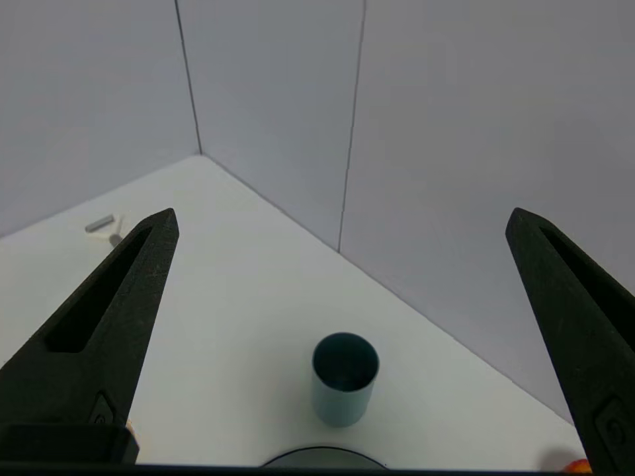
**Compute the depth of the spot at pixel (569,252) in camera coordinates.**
0.106 m

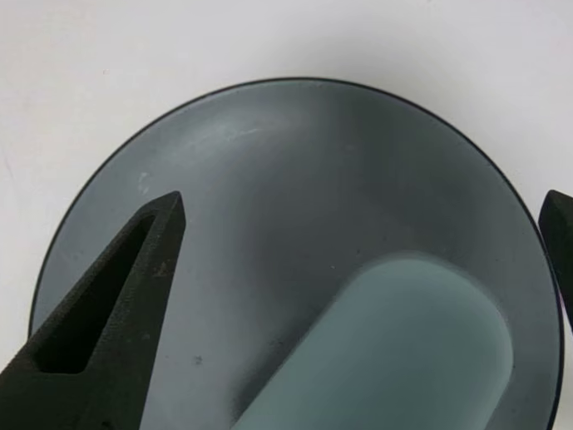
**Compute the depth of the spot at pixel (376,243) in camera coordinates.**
0.258 m

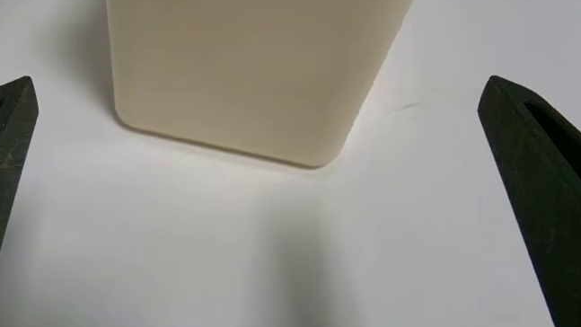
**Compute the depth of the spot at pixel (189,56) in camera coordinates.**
0.195 m

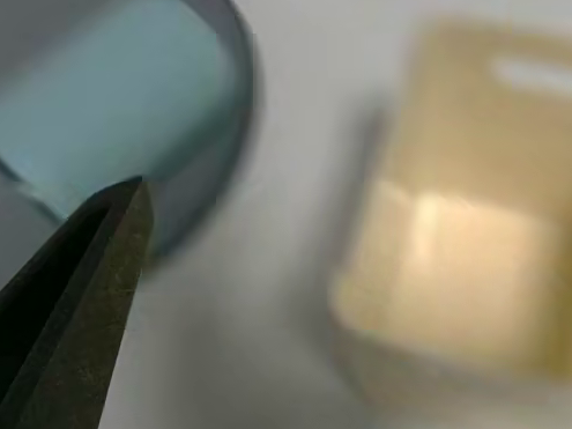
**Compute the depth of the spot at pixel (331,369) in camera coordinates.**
0.323 m

